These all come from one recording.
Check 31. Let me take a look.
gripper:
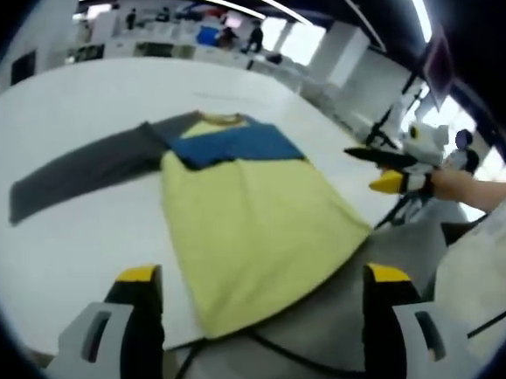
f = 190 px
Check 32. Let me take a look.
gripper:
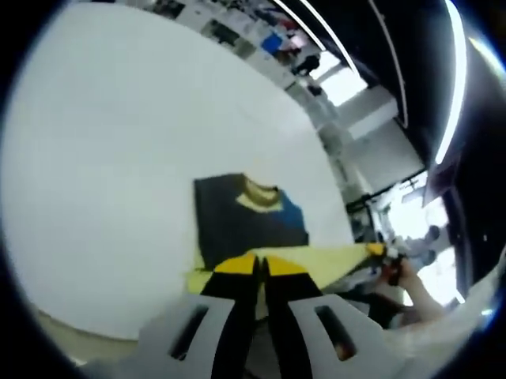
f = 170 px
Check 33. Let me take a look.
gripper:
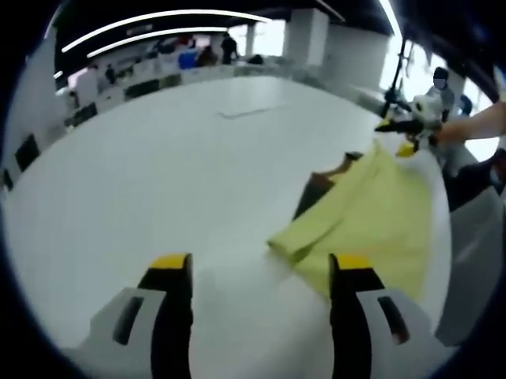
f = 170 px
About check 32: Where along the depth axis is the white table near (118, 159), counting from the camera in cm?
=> 19.6
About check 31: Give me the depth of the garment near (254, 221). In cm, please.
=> 26.5
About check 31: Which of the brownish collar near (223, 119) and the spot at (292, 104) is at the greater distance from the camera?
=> spot at (292, 104)
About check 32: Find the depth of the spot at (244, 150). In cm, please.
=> 44.1
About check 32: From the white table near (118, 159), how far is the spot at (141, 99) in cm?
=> 16.0
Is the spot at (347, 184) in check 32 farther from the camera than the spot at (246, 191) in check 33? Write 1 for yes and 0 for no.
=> 1
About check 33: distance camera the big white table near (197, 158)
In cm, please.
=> 25.3
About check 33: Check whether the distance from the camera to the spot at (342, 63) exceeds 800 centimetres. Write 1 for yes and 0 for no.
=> 0
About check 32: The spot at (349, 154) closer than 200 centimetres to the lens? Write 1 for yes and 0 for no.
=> 0
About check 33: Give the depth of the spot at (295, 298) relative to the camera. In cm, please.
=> 12.1
